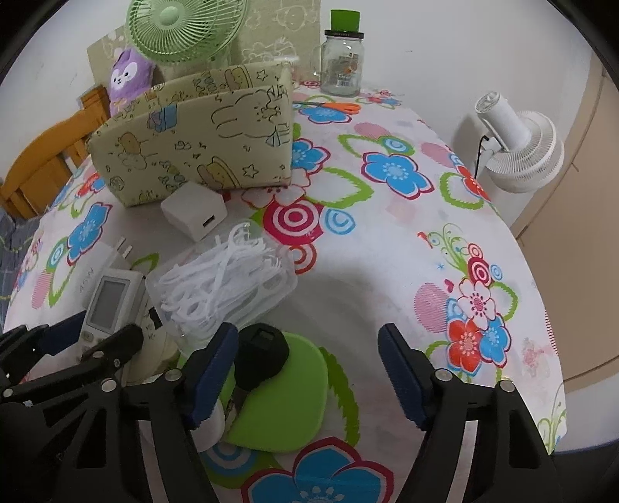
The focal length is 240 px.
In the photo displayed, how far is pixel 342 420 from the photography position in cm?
11.4

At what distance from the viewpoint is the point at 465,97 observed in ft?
1.487

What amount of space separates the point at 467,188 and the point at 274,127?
0.740 ft

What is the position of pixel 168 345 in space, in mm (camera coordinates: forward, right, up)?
(127, -89, -52)

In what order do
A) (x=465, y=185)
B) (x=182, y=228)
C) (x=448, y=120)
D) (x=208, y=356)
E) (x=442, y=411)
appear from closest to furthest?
(x=442, y=411), (x=208, y=356), (x=182, y=228), (x=465, y=185), (x=448, y=120)

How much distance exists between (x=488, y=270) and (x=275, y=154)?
20.9 cm

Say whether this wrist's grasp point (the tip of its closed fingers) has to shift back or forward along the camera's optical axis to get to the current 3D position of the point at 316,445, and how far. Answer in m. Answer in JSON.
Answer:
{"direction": "back", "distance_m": 0.024}

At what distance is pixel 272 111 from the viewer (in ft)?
0.482

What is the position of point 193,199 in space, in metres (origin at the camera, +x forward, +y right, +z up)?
(0.174, -0.093, 0.053)

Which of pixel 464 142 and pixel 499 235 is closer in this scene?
pixel 499 235

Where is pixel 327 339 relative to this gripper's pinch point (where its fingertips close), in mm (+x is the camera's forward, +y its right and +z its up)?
(11, 11, -9)

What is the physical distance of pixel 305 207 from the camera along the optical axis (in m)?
0.200

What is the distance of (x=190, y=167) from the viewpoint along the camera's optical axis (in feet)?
0.586

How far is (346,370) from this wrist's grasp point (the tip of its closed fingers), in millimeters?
34

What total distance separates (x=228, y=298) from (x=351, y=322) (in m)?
0.077

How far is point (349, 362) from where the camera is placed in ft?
0.435

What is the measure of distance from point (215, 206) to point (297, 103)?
291mm

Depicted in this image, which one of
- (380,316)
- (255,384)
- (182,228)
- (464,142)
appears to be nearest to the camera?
(255,384)

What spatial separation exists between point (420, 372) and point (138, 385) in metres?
0.106

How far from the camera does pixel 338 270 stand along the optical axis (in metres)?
0.166

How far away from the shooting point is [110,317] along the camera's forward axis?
4.45 inches

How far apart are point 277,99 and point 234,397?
0.640 feet

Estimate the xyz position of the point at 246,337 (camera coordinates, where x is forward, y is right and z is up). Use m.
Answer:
(0.127, -0.034, -0.041)

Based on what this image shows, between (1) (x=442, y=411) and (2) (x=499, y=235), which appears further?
(2) (x=499, y=235)

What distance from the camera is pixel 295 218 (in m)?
0.193

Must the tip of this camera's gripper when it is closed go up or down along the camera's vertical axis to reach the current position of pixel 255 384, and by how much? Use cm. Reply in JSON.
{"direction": "down", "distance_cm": 2.9}

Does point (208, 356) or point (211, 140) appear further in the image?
point (211, 140)
